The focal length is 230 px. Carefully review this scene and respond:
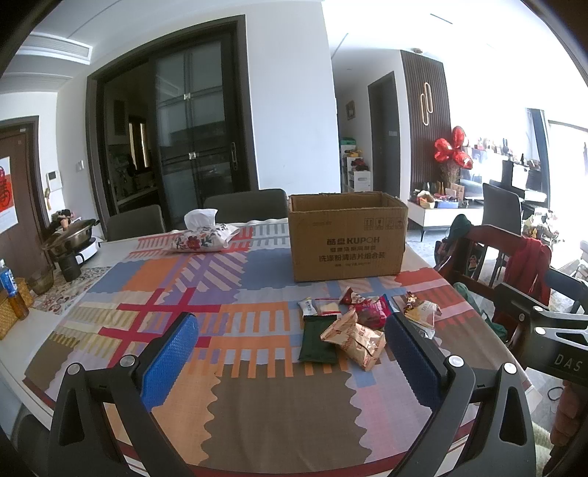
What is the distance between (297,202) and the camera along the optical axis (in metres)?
0.527

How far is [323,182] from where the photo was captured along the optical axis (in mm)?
1582

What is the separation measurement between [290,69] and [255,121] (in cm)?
47.9

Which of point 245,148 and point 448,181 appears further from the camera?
point 448,181

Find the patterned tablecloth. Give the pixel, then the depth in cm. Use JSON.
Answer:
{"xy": [176, 294], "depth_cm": 44.8}

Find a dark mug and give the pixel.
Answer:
(70, 268)

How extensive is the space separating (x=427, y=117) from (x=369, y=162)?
62.42 inches

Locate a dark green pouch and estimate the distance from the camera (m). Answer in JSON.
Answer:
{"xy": [318, 339], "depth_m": 0.304}

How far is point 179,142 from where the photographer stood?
1468 mm

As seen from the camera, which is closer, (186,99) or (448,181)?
(186,99)

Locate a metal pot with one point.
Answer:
(70, 239)

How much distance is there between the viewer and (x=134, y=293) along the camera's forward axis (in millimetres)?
451

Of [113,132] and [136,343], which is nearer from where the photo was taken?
[136,343]

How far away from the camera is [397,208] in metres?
0.381

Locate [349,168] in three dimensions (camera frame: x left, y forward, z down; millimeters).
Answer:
(-1041, 3794, -1450)

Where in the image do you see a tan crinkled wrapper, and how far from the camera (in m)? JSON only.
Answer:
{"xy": [355, 339], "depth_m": 0.269}

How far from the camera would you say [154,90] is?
47.98 inches

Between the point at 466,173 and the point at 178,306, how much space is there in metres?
3.253

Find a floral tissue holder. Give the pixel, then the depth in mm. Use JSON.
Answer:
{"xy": [204, 239], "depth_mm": 618}

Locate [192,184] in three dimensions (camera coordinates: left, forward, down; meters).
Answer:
(0.787, 1.619, -0.517)

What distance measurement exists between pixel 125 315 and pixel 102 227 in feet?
6.218

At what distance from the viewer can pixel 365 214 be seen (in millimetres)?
389

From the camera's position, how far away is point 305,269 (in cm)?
44.4
